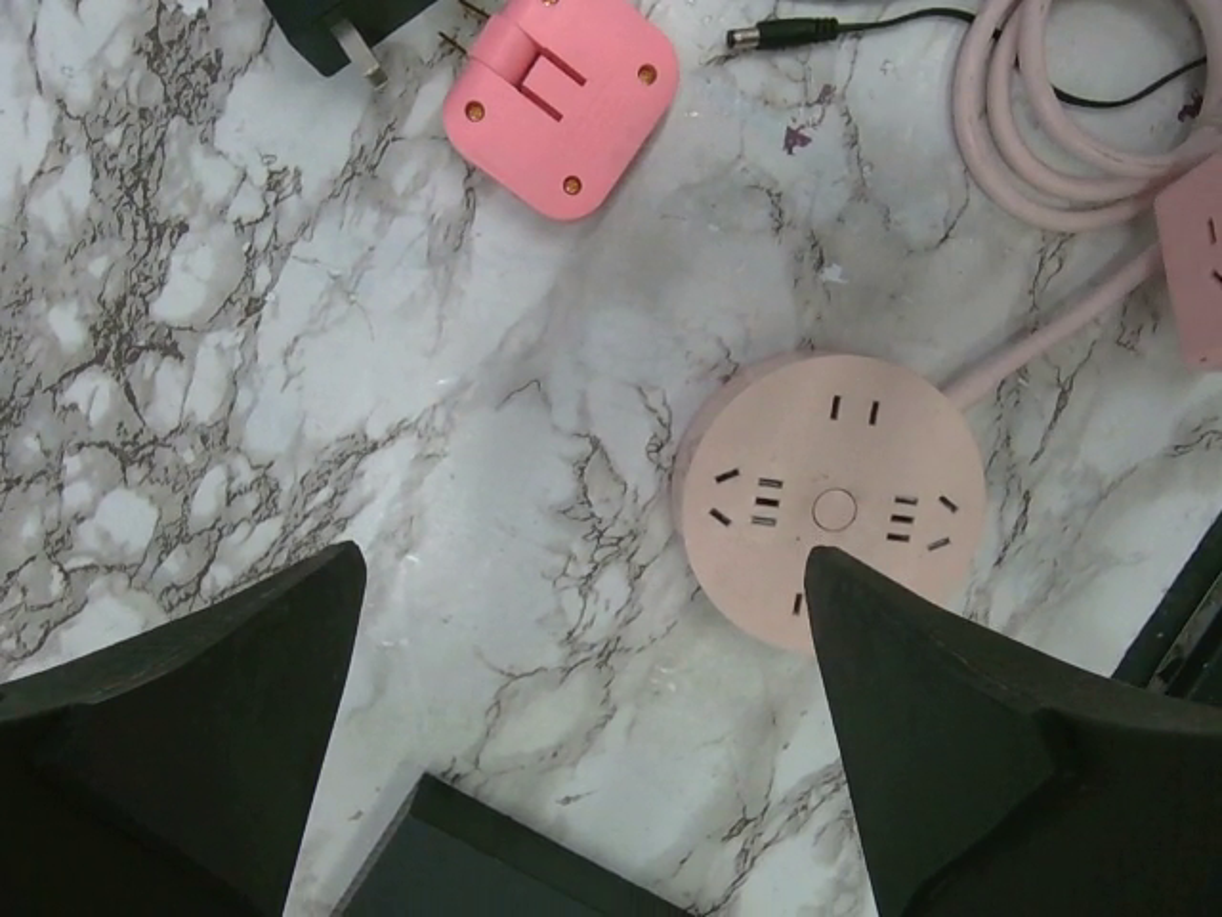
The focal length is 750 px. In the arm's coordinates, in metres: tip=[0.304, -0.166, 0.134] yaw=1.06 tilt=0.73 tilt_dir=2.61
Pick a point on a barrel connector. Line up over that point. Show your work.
Barrel connector: at (783, 31)
Where the gripper would land: (591, 473)
Error right in the picture ≈ 0.063 m
Error up in the picture ≈ 0.145 m
Picture right, in the arm's axes = (cos(yaw), sin(yaw)) = (cos(1.06), sin(1.06)) = (0.489, 0.872)
Picture up, in the arm's axes = (-sin(yaw), cos(yaw)) = (-0.872, 0.489)
Move = error right × picture right + error up × picture up = 0.063 × (0.489, 0.872) + 0.145 × (-0.872, 0.489) = (-0.096, 0.126) m
New position = tip + move = (0.304, -0.166) + (-0.096, 0.126) = (0.208, -0.040) m
Distance to move = √((-0.096)² + 0.126²) = 0.158 m
Already lined up (within 0.02 m)? 0.158 ≥ 0.02, so no
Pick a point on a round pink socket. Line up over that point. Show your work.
Round pink socket: at (833, 501)
Where the gripper would land: (591, 473)
Error right in the picture ≈ 0.079 m
Error up in the picture ≈ -0.006 m
Picture right, in the arm's axes = (cos(yaw), sin(yaw)) = (cos(1.06), sin(1.06)) = (0.489, 0.872)
Picture up, in the arm's axes = (-sin(yaw), cos(yaw)) = (-0.872, 0.489)
Move = error right × picture right + error up × picture up = 0.079 × (0.489, 0.872) + (-0.006) × (-0.872, 0.489) = (0.044, 0.066) m
New position = tip + move = (0.304, -0.166) + (0.044, 0.066) = (0.348, -0.100) m
Distance to move = √(0.044² + 0.066²) = 0.079 m
Already lined up (within 0.02 m)? 0.079 ≥ 0.02, so no
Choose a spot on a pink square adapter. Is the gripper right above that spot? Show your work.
Pink square adapter: at (558, 98)
Where the gripper would land: (591, 473)
Error right in the picture ≈ -0.008 m
Error up in the picture ≈ 0.119 m
Picture right, in the arm's axes = (cos(yaw), sin(yaw)) = (cos(1.06), sin(1.06)) = (0.489, 0.872)
Picture up, in the arm's axes = (-sin(yaw), cos(yaw)) = (-0.872, 0.489)
Move = error right × picture right + error up × picture up = -0.008 × (0.489, 0.872) + 0.119 × (-0.872, 0.489) = (-0.108, 0.051) m
New position = tip + move = (0.304, -0.166) + (-0.108, 0.051) = (0.196, -0.115) m
Distance to move = √((-0.108)² + 0.051²) = 0.119 m
Lined up (within 0.02 m)? 0.119 ≥ 0.02, so no
